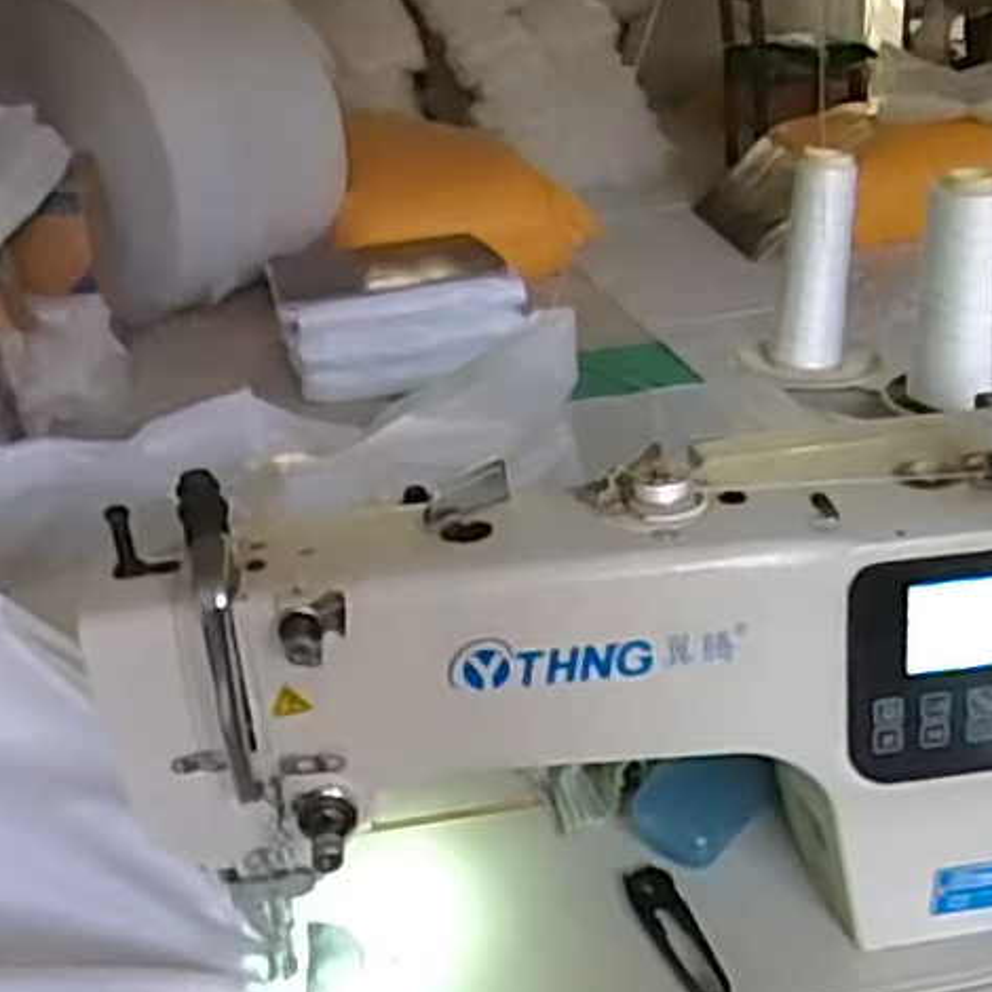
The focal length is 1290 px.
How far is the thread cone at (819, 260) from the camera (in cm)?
102.1
